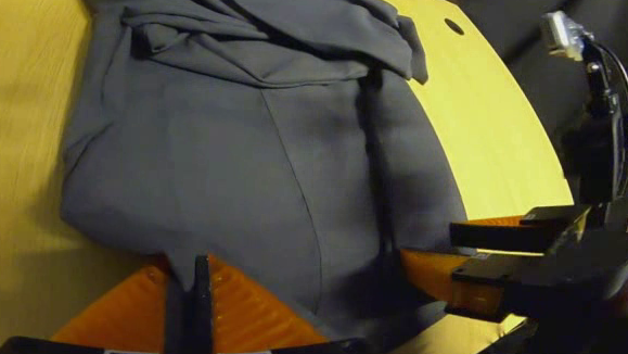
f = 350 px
### What distance separates pixel (169, 25) from the camera in cm? Roughly is fine.
23 centimetres.

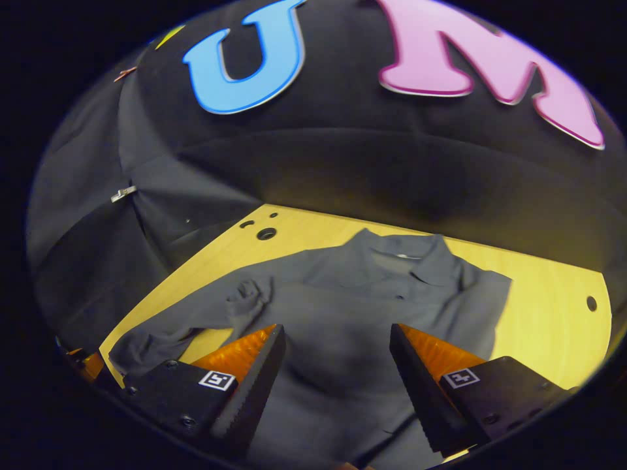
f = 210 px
### What distance separates pixel (254, 244) from the camera in cm? Roughly is fine.
48 centimetres.

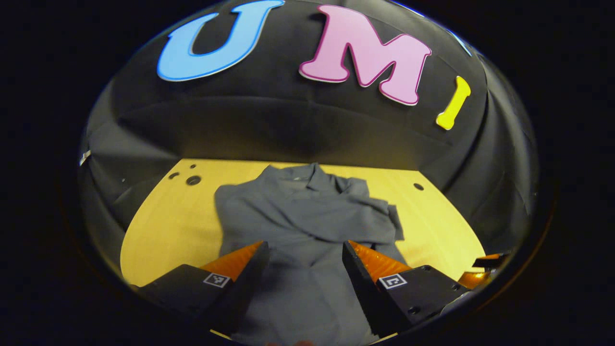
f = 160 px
### What distance separates pixel (209, 277) from the camera in cm? Roughly is fine.
6 centimetres.

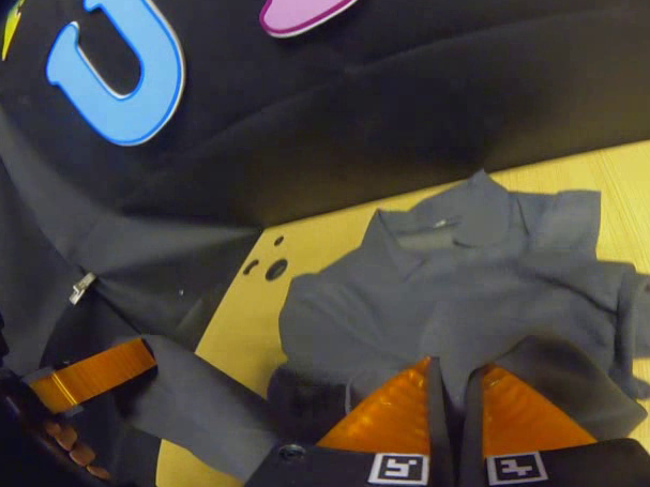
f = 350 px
### What distance separates pixel (649, 219) from the camera in cm? Roughly is fine.
23 centimetres.

